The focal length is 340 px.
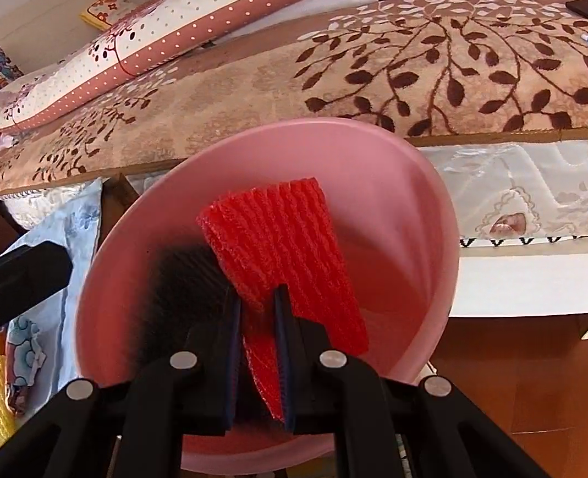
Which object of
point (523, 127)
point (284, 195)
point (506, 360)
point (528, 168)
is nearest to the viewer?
point (284, 195)

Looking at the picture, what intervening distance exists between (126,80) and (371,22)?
0.53 meters

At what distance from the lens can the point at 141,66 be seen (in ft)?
1.84

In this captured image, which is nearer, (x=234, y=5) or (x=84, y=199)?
(x=84, y=199)

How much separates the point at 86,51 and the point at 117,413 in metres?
0.84

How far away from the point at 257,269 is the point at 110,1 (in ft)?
7.26

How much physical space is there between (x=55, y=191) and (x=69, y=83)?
298mm

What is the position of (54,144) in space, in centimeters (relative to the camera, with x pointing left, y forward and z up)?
(52.2, 58.5, 19.9)

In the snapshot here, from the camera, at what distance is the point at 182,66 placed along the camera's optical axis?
20.24 inches

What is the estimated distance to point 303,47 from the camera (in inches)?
14.26

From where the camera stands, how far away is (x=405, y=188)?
18.6cm

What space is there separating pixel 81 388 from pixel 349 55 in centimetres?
35.3

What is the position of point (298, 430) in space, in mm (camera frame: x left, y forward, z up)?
(-2, 68, -44)

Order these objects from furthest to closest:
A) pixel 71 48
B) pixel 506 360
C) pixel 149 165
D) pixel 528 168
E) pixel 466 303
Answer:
pixel 71 48, pixel 506 360, pixel 466 303, pixel 149 165, pixel 528 168

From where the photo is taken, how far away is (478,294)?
1.426 feet

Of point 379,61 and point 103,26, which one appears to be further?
point 103,26

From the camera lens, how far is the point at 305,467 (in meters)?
0.28

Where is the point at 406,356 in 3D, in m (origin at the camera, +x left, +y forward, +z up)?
(-0.039, 0.107, -0.040)

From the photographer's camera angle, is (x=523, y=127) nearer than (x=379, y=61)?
Yes

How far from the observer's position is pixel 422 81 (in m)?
0.26

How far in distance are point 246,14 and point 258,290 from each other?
49.6cm

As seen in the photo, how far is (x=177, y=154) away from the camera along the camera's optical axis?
1.220 ft

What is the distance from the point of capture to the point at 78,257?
0.27m
